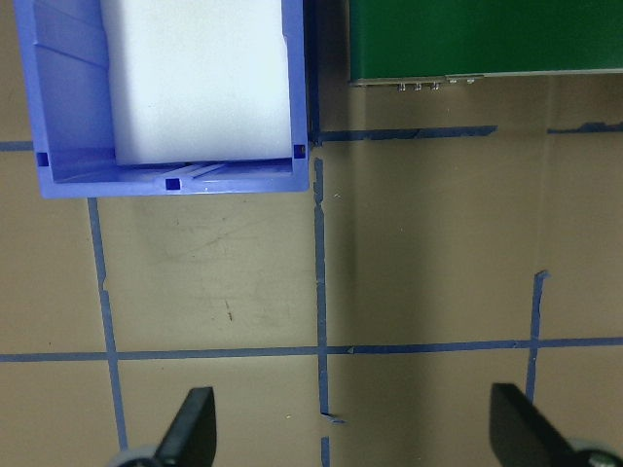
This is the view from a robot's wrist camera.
So is the spot at pixel (571, 298) further from the camera than 800 mm, would you say? Answer: no
Would you say the spot at pixel (89, 161) sits under 800 mm away from the camera? Answer: yes
In terms of distance from the camera, does the spot at pixel (210, 67) exceed the spot at pixel (406, 314)? Answer: no
How far away does the spot at pixel (206, 125) sit from the point where this was shot? Answer: about 426 mm
Give me the direct distance from the spot at pixel (89, 161) to the spot at pixel (206, 125). Answer: about 108 mm
